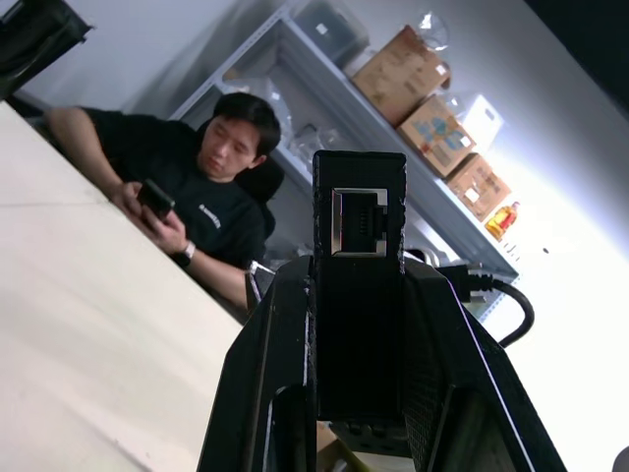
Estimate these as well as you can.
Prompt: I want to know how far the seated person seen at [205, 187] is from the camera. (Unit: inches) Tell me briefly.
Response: About 43.6 in.

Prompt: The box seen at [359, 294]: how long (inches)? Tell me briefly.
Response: 2.3 in end to end.

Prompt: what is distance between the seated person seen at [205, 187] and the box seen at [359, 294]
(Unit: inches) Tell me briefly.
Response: Approximately 42.6 in.

